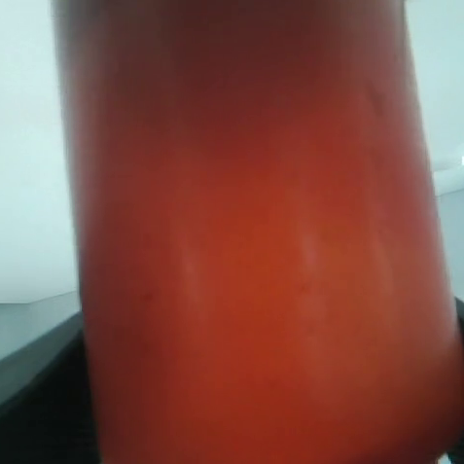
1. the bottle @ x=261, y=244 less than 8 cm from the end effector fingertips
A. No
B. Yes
B. Yes
